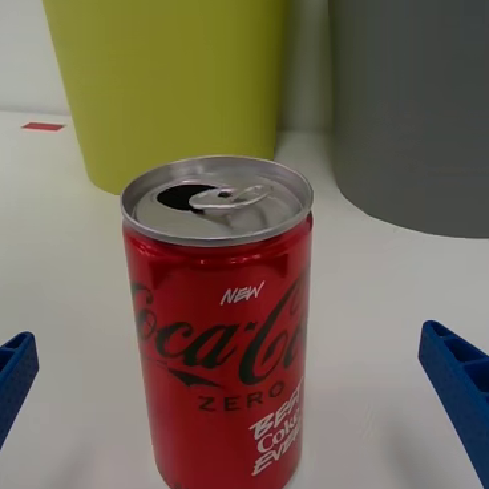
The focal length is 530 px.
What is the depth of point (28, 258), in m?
0.31
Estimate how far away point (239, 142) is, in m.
0.38
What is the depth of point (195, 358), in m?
0.13
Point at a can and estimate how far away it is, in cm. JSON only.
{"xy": [218, 277], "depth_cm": 12.2}
